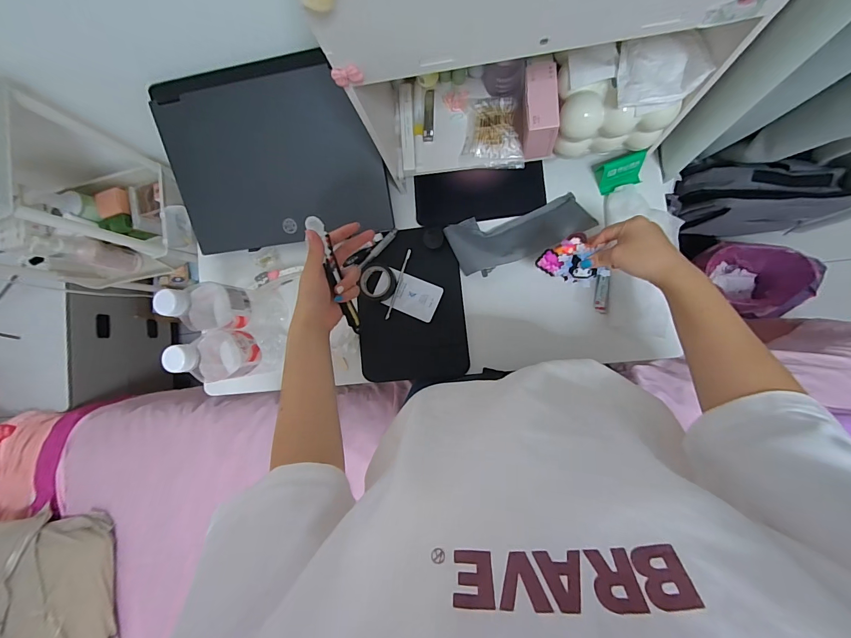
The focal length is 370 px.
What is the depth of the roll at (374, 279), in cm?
60.3
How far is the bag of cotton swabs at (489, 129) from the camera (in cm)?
51.8
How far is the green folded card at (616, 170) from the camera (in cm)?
54.8
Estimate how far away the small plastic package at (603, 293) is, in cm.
55.5
